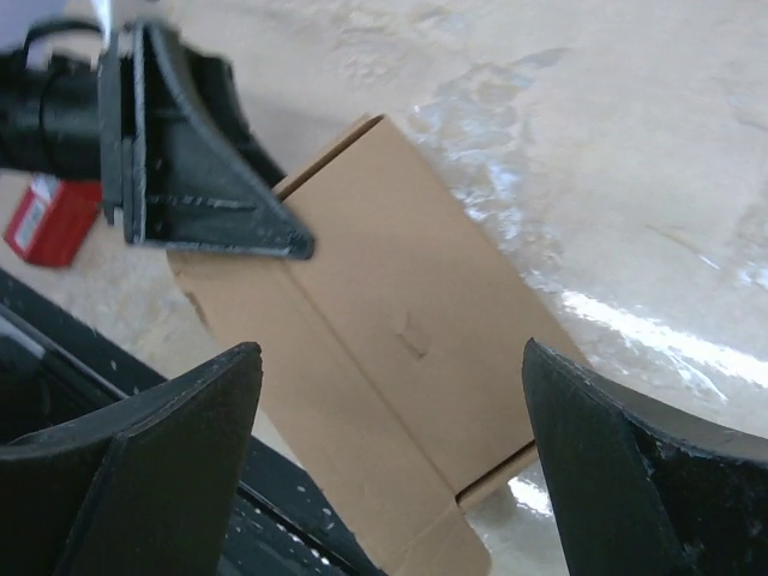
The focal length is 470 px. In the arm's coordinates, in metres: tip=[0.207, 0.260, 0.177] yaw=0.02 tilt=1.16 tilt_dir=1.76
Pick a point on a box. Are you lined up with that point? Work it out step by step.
Box: pixel (393, 335)
Going straight down, the gripper lands at: (455, 373)
Gap right in the image ≈ -0.029 m
Gap up in the image ≈ 0.019 m
Image right, in the arm's axes = (cos(yaw), sin(yaw)) = (cos(0.02), sin(0.02)) = (1.000, 0.020)
Image up, in the arm's axes = (-sin(yaw), cos(yaw)) = (-0.020, 1.000)
Move = gap right × image right + gap up × image up = -0.029 × (1.000, 0.020) + 0.019 × (-0.020, 1.000) = (-0.029, 0.018) m
Goal = tip + move = (0.207, 0.260) + (-0.029, 0.018) = (0.178, 0.278) m
Distance to move = √((-0.029)² + 0.018²) = 0.034 m
Lined up (within 0.02 m)? 0.034 ≥ 0.02, so no
